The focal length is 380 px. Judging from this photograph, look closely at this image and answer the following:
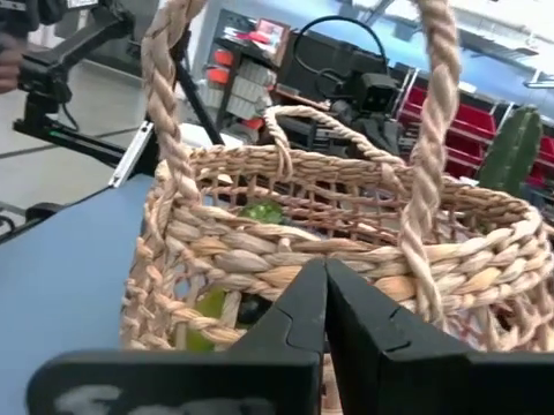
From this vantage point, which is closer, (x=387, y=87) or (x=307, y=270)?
(x=307, y=270)

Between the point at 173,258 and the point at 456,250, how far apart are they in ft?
0.423

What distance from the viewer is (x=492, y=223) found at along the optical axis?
280 mm

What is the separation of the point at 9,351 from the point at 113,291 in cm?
11.6

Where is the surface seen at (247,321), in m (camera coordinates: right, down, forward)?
(-0.013, 0.051, 0.167)

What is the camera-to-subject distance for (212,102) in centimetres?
259.1

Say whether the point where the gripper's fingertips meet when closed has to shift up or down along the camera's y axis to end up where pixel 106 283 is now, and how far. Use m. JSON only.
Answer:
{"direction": "down", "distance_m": 0.065}

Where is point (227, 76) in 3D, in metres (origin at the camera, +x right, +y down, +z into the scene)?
(-0.328, -0.879, 2.516)

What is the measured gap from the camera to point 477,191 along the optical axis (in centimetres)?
29.0

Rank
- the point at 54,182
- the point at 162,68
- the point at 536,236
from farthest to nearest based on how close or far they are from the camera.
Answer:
the point at 54,182 → the point at 536,236 → the point at 162,68

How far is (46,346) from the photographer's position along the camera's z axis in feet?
1.031

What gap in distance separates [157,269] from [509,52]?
539.5 cm

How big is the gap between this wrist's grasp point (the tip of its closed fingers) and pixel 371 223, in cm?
31.2

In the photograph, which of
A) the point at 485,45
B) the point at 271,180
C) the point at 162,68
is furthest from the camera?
the point at 485,45

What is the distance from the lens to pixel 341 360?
0.083m

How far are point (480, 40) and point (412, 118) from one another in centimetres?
148.3

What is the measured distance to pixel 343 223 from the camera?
415mm

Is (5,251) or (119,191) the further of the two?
(119,191)

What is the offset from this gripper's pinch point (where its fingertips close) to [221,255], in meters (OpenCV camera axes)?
(-0.038, 0.002, 0.057)

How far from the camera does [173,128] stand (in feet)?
0.525

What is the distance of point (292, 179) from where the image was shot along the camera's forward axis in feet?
1.313

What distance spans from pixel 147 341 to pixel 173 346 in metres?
0.023

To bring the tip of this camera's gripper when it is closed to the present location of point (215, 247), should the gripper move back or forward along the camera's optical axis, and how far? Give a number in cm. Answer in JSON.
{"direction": "forward", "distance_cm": 5.9}

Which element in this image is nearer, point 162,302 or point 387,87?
point 162,302

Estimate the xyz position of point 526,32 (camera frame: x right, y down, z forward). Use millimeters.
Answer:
(2799, -1959, 4088)

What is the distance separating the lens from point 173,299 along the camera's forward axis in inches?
7.16

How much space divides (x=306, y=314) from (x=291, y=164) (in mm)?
322
